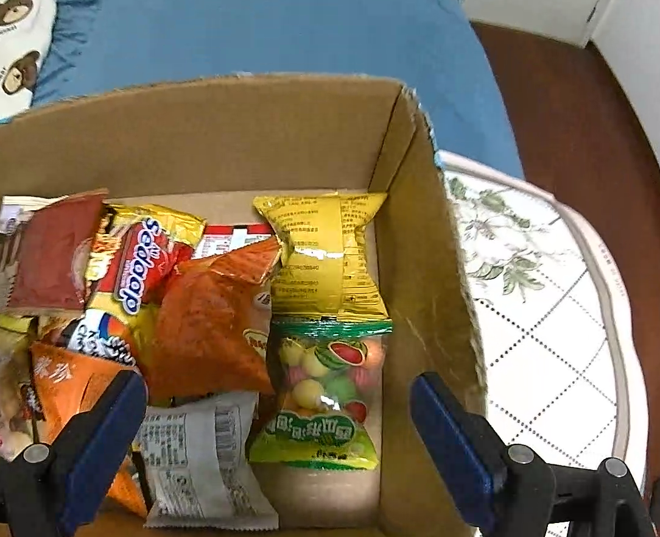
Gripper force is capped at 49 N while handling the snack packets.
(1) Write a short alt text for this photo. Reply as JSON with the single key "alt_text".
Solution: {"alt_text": "An open cardboard box holding colourful snack packets, with two dark gripper fingers in front"}
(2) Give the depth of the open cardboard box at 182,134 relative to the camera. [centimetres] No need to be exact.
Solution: 21 centimetres.
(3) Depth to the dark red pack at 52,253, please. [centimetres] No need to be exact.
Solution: 19 centimetres.
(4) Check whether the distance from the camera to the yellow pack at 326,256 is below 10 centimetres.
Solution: No.
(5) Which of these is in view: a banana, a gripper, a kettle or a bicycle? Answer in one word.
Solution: Gripper
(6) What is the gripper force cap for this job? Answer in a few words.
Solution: 49 N
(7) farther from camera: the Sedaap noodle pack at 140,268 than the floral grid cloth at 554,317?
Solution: No.
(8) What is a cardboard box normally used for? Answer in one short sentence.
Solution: It is used to store or carry things.
